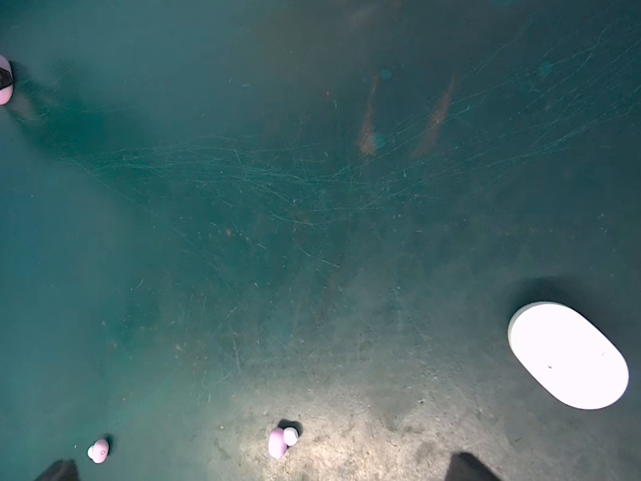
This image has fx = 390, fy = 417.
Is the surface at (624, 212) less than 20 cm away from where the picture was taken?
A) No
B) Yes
A
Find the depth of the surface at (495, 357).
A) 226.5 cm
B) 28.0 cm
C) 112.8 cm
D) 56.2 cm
B
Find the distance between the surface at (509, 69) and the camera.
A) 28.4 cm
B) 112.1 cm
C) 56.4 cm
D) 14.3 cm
A
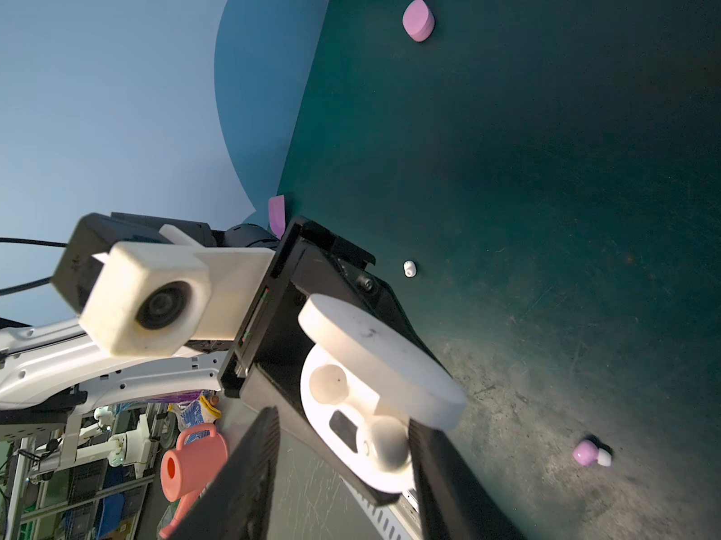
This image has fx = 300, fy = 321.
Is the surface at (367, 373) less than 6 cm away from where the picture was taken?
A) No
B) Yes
A
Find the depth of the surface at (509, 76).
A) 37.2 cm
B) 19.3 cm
A
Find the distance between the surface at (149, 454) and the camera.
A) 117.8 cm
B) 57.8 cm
A
